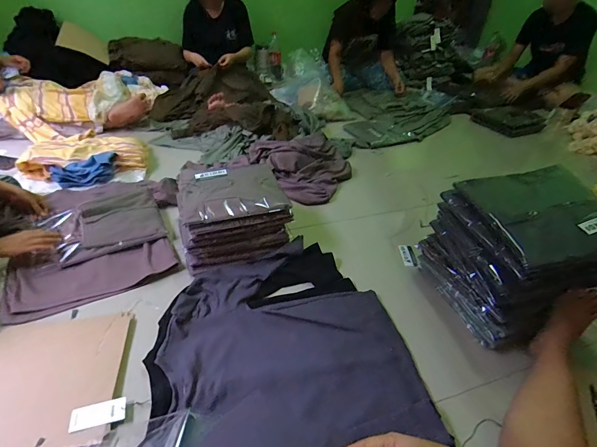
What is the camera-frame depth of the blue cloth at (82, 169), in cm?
121.4
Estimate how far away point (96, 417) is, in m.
0.603
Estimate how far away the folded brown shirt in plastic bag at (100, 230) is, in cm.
101.2
